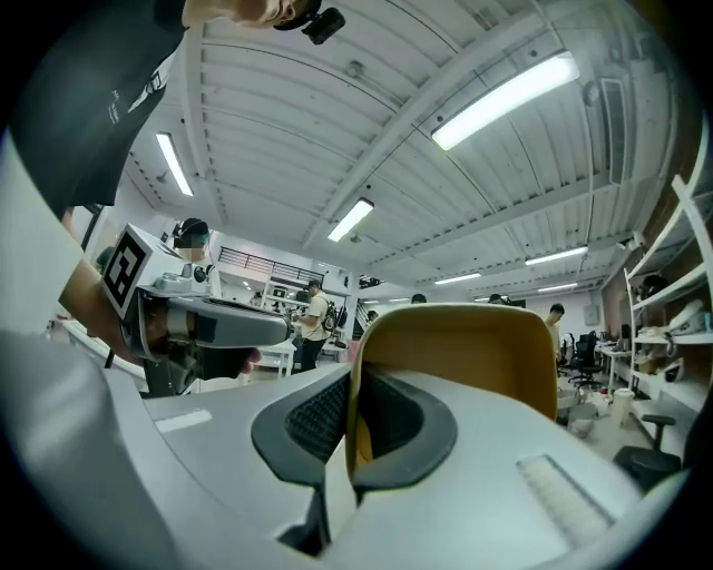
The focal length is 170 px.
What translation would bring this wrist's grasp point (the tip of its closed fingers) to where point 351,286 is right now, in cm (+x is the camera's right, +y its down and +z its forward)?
(-17.8, 8.4, 448.0)

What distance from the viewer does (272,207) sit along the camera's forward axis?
2.726 m

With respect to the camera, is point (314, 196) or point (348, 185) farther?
point (314, 196)

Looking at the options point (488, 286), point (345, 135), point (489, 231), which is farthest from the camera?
point (488, 286)

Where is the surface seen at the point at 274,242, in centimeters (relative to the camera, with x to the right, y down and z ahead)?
(-206.8, -97.9, 386.5)

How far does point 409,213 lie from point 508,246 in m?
2.290

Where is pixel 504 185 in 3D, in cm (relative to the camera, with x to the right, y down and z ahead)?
(182.1, -120.5, 153.9)

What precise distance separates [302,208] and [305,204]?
0.151 meters

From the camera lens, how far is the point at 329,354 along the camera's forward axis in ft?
13.505

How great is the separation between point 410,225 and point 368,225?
0.765 m

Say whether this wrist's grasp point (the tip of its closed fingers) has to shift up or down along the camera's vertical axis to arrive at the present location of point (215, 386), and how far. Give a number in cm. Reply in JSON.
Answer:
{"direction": "down", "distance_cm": 136.1}

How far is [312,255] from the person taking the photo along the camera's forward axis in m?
4.262

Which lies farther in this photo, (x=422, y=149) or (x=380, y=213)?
(x=380, y=213)

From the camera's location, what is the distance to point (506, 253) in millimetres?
2967

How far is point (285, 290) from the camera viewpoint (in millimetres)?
3346

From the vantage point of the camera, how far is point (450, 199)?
2046 millimetres

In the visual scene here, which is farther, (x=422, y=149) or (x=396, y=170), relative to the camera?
(x=396, y=170)

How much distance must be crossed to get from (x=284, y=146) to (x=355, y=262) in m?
3.447

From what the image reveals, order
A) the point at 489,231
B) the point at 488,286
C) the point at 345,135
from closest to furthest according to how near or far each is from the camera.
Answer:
the point at 345,135 → the point at 489,231 → the point at 488,286

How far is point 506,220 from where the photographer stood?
6.048ft

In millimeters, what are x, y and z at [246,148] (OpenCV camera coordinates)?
(-1376, -1646, 1529)

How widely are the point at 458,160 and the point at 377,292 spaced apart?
5.420m

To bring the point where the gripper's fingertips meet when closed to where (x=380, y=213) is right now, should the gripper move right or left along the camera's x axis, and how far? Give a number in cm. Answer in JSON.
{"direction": "right", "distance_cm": 36.7}

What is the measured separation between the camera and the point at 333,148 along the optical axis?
158.0 cm

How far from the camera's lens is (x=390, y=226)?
2.950m

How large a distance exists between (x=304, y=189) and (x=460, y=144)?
2.096 metres

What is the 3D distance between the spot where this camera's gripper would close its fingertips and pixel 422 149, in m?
2.081
